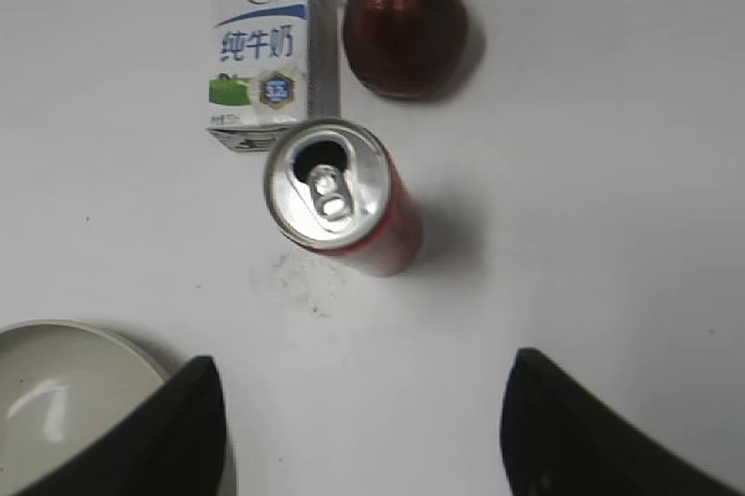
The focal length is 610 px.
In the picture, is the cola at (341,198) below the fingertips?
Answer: no
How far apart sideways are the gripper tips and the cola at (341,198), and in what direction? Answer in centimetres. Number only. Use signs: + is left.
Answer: 0.7
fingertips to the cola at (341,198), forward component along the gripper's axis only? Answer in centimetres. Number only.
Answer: 12.9
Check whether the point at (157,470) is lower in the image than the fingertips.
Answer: yes
